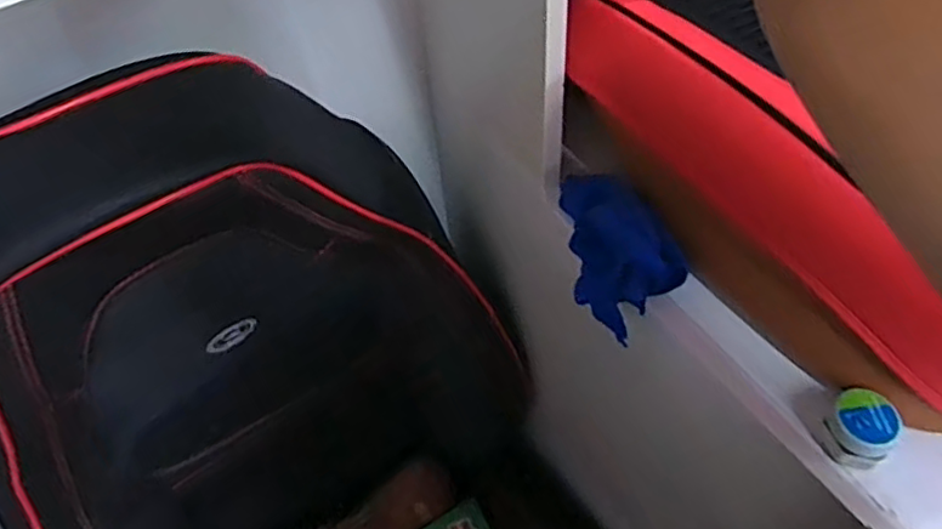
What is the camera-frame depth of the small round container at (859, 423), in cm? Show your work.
Edge pixels: (864, 388), (864, 469)
True span parallel to the image plane ≈ 5.1 cm
Span in pixels = 469 − 388 = 81 px
Focal length ≈ 720 px
Distance from the camera = focal length × true span ÷ span in pixels = 720 × 5.1 ÷ 81 = 45.3 cm
